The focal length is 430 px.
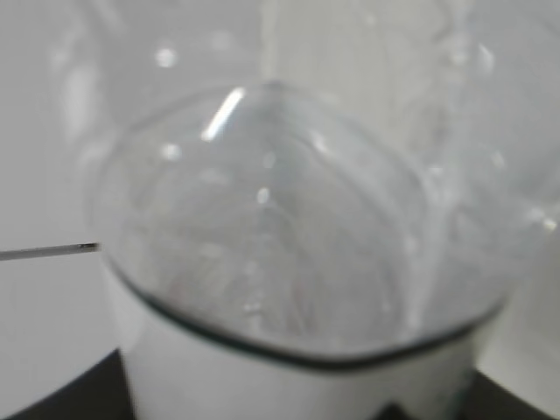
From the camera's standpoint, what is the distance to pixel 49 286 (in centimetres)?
36.2

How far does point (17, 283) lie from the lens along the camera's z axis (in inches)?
14.05

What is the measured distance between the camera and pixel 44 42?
0.35 m

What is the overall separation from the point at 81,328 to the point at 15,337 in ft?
0.17

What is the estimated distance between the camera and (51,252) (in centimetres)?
36.2

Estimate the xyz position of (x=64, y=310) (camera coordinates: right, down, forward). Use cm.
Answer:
(-18.2, 9.7, 36.7)

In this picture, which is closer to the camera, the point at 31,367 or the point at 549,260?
the point at 549,260

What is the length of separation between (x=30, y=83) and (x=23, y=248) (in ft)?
0.44

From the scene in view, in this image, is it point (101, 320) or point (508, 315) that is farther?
point (101, 320)

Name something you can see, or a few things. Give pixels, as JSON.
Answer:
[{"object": "clear bottle", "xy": [289, 236]}]

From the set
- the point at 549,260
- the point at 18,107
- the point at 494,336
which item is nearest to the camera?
the point at 549,260

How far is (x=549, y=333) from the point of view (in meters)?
0.22

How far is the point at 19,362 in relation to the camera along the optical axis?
361 mm

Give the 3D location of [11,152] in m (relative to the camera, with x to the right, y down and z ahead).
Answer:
(-0.214, -0.034, 0.347)

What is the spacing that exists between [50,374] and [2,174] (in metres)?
0.17

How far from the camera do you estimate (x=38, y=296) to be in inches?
14.21

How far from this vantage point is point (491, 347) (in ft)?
0.86

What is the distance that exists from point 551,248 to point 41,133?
36.2 centimetres
